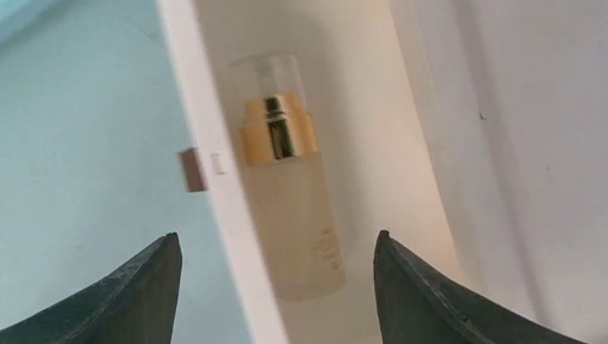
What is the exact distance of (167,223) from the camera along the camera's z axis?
42.5cm

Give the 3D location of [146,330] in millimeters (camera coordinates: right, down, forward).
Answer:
(-34, 34, 108)

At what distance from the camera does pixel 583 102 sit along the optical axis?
217 mm

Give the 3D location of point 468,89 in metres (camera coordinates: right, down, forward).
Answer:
(0.064, -0.032, 0.205)

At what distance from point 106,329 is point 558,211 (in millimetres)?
191

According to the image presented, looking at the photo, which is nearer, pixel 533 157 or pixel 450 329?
pixel 450 329

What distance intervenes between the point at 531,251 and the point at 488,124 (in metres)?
0.056

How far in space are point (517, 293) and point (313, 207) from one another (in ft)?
0.319

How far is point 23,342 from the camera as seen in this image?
73 mm

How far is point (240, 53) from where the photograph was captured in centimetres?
26.1

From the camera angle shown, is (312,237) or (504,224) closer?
(504,224)

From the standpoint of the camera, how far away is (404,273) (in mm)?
114

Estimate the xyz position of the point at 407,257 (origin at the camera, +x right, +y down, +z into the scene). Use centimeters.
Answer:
(2.4, 2.0, 12.2)

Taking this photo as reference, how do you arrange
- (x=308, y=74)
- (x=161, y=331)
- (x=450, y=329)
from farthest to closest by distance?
(x=308, y=74) > (x=161, y=331) > (x=450, y=329)

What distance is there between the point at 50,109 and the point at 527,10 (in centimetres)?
35.3

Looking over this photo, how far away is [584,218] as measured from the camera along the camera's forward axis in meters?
0.218

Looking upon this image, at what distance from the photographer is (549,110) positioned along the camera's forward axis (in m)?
0.213

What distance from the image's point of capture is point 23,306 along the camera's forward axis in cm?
40.5

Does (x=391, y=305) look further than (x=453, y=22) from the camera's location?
No

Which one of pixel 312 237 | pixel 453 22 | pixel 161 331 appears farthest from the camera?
pixel 312 237

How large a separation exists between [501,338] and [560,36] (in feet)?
0.578

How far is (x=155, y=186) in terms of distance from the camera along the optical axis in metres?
0.423

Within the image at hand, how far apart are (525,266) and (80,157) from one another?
1.118 feet
